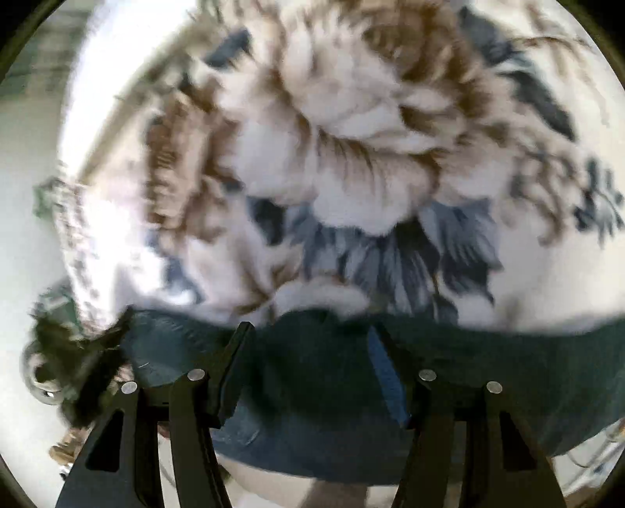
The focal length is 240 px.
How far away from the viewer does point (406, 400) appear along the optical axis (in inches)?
2.34

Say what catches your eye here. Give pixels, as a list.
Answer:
- blanket [351, 155]
- dark teal garment [319, 375]

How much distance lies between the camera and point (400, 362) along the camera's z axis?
78 millimetres

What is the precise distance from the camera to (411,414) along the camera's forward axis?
55mm

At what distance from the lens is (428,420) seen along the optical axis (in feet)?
0.16

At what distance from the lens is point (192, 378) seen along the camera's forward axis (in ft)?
0.21

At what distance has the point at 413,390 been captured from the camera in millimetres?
63

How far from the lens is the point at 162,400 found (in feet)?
0.18
